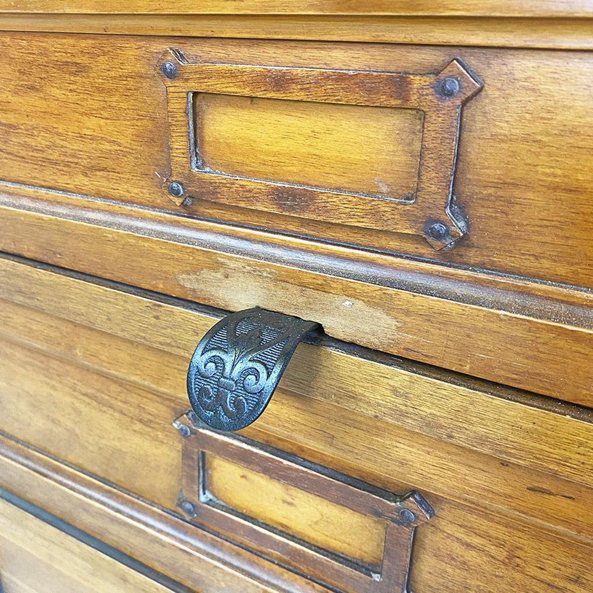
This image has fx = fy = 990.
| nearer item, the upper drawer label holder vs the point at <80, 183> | The upper drawer label holder. |
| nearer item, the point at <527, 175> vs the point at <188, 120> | The point at <527, 175>. |
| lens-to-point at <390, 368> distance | 26cm. |
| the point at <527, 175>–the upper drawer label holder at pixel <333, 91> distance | 5cm. |
